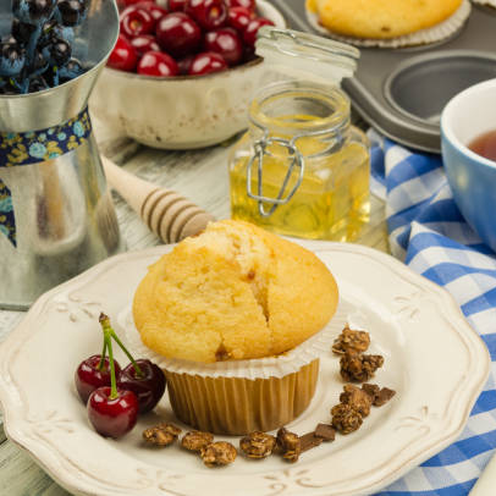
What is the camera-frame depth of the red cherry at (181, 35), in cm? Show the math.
Opposite edges: (162, 17), (195, 50)
True size across the line of sight ~ 2.1 cm
Size in pixels = sqrt((195 - 162)**2 + (50 - 17)**2) = 47 px
Focal length ~ 1950 px
Depth = focal length * true size / size in pixels = 1950 * 2.1 / 47 = 87.1 cm
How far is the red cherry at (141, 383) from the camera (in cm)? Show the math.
Opposite edges: (121, 369), (153, 409)
True size across the line of sight ~ 1.9 cm
Size in pixels = sqrt((153 - 121)**2 + (409 - 369)**2) = 51 px
Depth = focal length * true size / size in pixels = 1950 * 1.9 / 51 = 72.6 cm
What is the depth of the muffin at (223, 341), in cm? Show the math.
Opposite edges: (231, 219), (231, 436)
True size across the line of sight ~ 8.0 cm
Size in pixels = 436 - 219 = 217 px
Depth = focal length * true size / size in pixels = 1950 * 8.0 / 217 = 71.9 cm
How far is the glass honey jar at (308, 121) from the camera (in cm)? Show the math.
Opposite edges: (300, 31), (299, 237)
True size across the line of sight ~ 8.9 cm
Size in pixels = sqrt((300 - 299)**2 + (237 - 31)**2) = 206 px
Depth = focal length * true size / size in pixels = 1950 * 8.9 / 206 = 84.2 cm
